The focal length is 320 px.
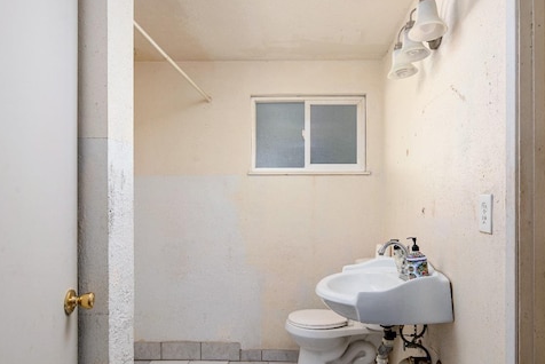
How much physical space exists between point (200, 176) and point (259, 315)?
1.17 m

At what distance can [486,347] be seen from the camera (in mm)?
930

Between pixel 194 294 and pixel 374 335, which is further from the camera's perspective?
pixel 194 294

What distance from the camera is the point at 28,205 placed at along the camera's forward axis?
77 centimetres

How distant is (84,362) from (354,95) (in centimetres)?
231

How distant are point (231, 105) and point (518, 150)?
6.81 feet

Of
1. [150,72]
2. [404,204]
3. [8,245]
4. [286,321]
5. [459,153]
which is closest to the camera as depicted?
[8,245]

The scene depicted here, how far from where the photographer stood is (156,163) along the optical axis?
2.59 metres

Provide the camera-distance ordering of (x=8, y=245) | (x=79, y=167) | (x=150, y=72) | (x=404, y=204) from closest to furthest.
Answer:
(x=8, y=245) < (x=79, y=167) < (x=404, y=204) < (x=150, y=72)

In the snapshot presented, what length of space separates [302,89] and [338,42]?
0.43 meters

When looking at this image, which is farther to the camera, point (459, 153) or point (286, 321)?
point (286, 321)

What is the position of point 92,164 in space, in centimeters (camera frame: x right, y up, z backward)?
(-53, 5, -99)

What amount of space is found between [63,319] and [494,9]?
4.98 feet

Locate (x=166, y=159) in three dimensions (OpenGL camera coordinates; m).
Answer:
(-0.82, 0.16, -2.58)

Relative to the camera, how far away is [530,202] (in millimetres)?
763

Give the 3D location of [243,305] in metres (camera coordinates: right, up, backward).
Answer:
(-0.22, -0.96, -2.43)

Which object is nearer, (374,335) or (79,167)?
(79,167)

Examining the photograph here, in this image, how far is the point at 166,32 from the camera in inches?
87.7

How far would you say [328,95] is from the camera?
252cm

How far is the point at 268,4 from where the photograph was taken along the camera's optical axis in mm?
1863

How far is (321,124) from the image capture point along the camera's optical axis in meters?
2.57

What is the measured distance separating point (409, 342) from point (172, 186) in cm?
198

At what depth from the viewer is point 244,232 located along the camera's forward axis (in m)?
2.48
